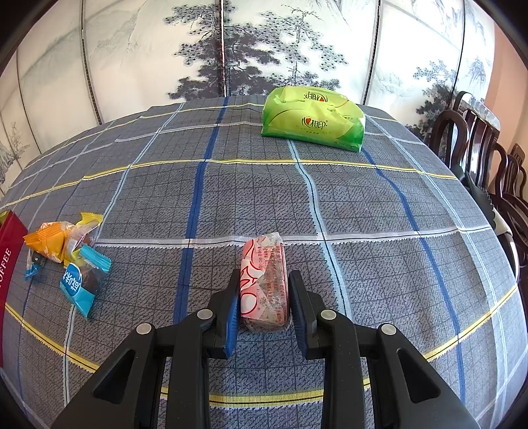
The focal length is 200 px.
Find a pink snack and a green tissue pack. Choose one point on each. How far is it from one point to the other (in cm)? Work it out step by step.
Pink snack: pixel (264, 306), depth ≈ 9.2 cm
Green tissue pack: pixel (309, 114), depth ≈ 22.0 cm
Gap across the image ≈ 18.3 cm
Depth gap = 22.0 - 9.2 = 12.8 cm
Total distance = √(gap across the image² + depth gap²) = √(18.3² + 12.8²) = 22.3 cm
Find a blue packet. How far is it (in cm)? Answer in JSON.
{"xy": [92, 261], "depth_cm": 10.8}
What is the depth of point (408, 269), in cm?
13.3
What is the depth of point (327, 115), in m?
0.219
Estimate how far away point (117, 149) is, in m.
0.255
